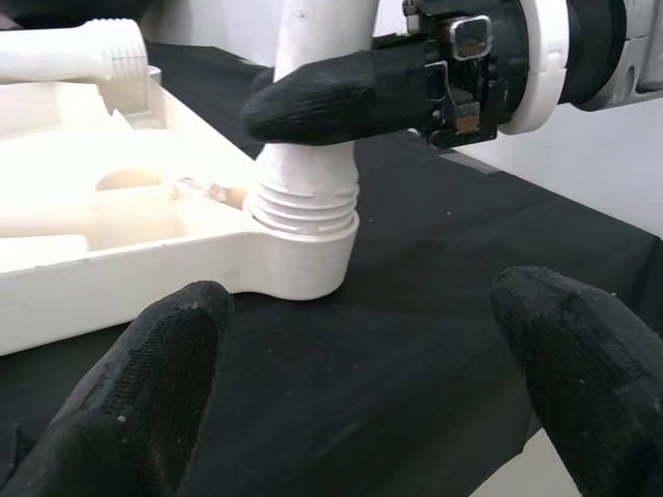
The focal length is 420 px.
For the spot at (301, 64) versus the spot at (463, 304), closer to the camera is the spot at (301, 64).
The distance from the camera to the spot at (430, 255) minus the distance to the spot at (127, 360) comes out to 200 mm.
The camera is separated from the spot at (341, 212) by 185 mm.
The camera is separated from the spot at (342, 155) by 174 mm.
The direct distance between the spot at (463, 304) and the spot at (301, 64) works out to 144 mm.
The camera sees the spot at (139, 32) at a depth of 349 mm.
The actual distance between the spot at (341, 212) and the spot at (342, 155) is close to 25 mm.
